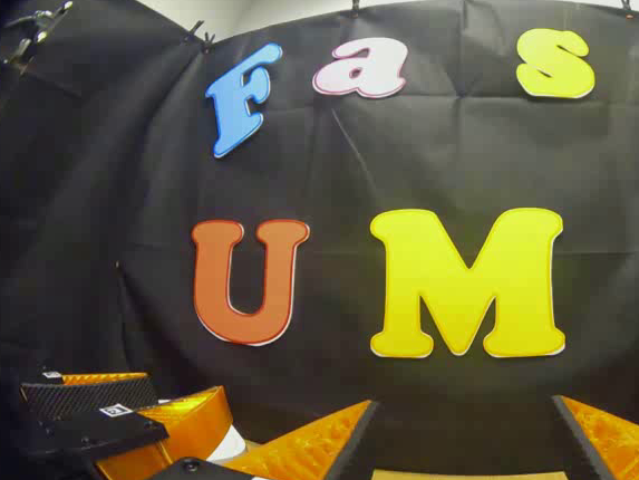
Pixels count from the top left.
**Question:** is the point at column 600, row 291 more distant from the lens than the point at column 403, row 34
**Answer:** no

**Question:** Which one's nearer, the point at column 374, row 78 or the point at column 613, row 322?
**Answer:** the point at column 613, row 322

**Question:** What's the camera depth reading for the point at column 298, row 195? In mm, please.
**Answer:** 753 millimeters

